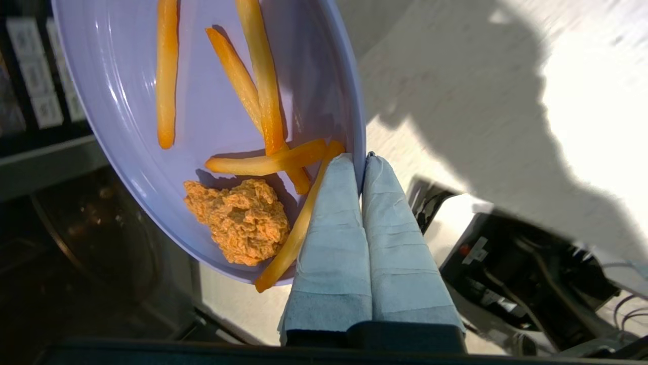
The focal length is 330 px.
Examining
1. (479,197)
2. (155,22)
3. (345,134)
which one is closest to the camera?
(345,134)

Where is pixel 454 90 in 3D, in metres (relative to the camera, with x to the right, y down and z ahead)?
(0.090, -0.064, 0.225)

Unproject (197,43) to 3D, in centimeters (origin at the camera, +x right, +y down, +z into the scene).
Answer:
(-7.0, -7.6, 17.9)

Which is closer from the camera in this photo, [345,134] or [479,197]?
[345,134]

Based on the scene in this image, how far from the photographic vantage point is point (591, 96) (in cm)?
19.8

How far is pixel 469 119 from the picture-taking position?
229 millimetres

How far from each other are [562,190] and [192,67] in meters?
0.255

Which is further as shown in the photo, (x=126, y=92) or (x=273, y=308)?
(x=273, y=308)

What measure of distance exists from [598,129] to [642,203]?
5.9 centimetres

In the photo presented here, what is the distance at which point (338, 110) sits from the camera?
0.142 metres

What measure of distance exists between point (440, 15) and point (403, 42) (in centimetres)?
2.8

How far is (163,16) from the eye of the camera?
0.571ft

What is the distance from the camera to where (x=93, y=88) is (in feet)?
0.653

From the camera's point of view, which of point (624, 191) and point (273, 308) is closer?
point (624, 191)

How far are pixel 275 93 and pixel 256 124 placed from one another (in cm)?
2.2

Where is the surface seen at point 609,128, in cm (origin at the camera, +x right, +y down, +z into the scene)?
(17.7, -3.4, 20.0)

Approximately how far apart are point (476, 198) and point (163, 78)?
9.09 inches

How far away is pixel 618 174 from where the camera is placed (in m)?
0.207

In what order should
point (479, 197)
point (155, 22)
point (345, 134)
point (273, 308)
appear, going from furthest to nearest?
point (273, 308) > point (479, 197) > point (155, 22) > point (345, 134)

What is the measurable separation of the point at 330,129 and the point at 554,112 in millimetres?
159

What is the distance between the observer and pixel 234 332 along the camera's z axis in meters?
0.534

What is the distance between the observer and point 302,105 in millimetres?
157

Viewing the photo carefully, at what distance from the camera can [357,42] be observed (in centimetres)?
23.9
